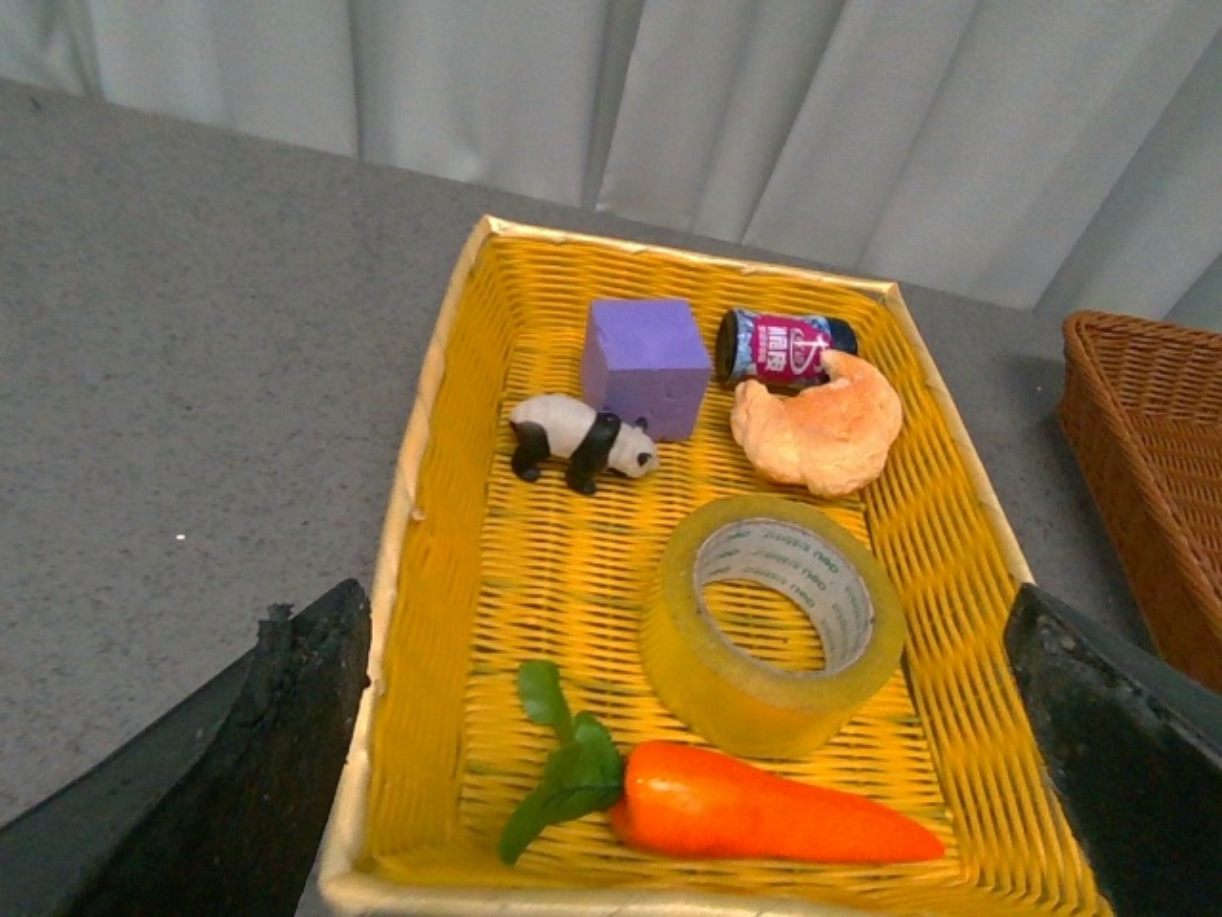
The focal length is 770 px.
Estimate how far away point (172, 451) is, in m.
0.389
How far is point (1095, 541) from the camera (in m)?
0.474
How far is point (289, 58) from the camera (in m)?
0.562
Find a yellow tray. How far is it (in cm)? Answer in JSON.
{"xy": [503, 572], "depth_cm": 37.1}
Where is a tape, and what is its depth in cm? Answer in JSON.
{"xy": [753, 707], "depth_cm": 30.0}
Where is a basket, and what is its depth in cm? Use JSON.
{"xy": [1142, 381], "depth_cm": 55.9}
